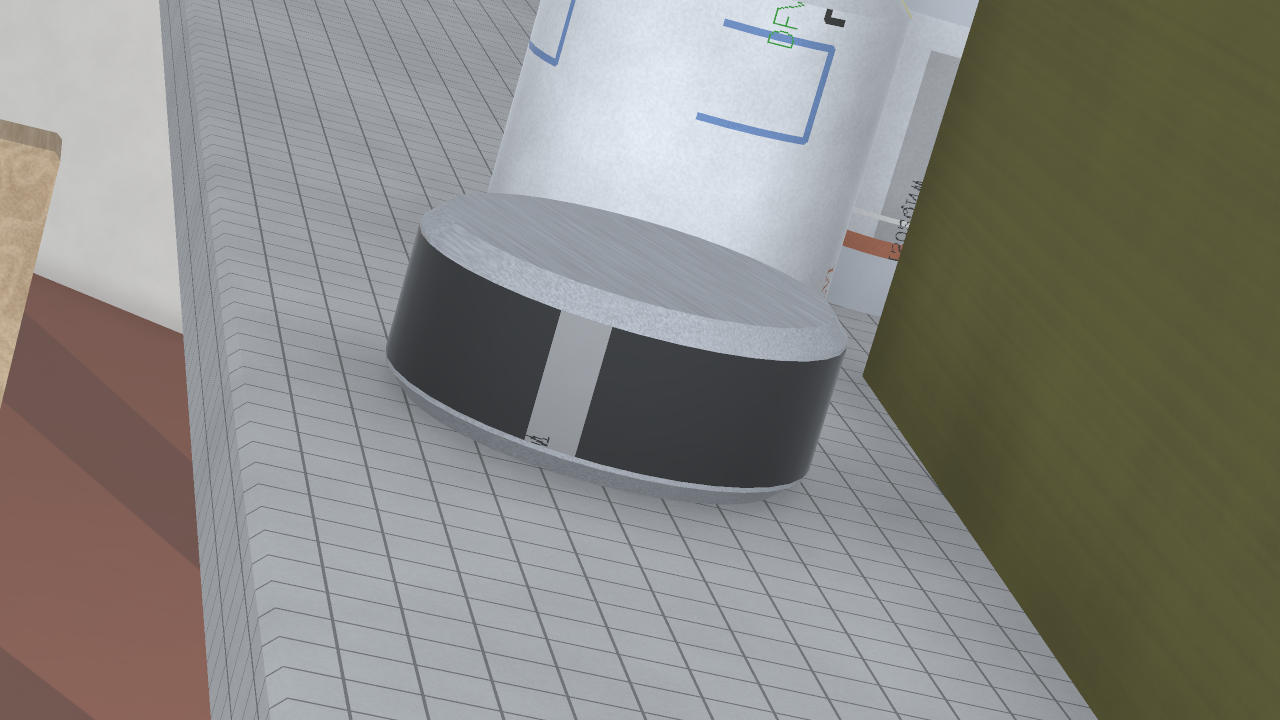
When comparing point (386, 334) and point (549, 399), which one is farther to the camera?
point (386, 334)

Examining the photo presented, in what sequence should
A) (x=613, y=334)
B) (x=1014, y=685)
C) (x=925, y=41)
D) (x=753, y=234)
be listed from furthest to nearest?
1. (x=925, y=41)
2. (x=753, y=234)
3. (x=613, y=334)
4. (x=1014, y=685)

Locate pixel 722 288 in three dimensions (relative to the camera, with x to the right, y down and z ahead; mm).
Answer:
(16, -14, 580)

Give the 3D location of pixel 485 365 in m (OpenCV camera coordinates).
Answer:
(-0.028, 0.001, 0.555)

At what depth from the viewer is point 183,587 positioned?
3.00 meters

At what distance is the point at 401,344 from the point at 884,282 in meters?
0.23

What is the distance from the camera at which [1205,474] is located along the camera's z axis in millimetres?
486

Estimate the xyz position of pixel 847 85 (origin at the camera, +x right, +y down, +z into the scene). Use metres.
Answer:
(0.047, -0.062, 0.689)

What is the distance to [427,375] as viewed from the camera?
0.56 meters

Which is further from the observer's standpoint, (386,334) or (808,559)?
(386,334)

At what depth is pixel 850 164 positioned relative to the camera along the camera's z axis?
2.303ft

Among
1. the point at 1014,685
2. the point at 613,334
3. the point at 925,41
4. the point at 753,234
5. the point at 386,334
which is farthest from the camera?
the point at 925,41

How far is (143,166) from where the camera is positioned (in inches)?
153.35

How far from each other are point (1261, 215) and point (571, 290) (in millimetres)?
127

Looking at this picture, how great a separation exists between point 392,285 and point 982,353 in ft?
0.43

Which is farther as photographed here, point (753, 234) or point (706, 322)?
point (753, 234)

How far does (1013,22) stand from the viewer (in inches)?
25.77

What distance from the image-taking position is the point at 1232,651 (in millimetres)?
458

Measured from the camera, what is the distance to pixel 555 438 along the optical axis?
0.55 m

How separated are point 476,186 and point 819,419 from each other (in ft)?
0.77

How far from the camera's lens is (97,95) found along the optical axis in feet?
12.83

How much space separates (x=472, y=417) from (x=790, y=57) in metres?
0.16

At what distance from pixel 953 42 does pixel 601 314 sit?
242 mm
